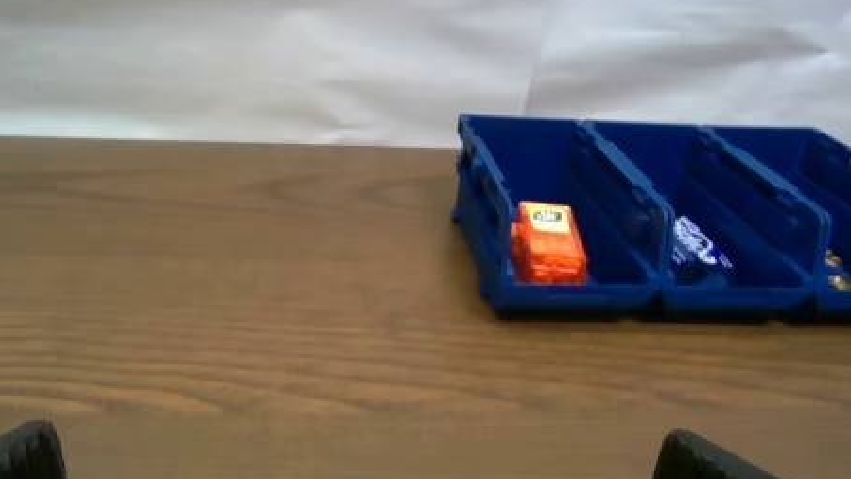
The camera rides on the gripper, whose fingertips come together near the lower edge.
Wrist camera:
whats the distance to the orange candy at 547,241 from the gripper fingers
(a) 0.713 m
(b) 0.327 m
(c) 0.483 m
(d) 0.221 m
b

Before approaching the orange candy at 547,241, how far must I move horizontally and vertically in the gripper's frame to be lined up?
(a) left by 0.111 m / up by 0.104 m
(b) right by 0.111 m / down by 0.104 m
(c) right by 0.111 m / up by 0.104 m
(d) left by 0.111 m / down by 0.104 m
b

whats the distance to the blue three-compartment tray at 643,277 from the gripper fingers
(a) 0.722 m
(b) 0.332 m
b

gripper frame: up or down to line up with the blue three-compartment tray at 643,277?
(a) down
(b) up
a

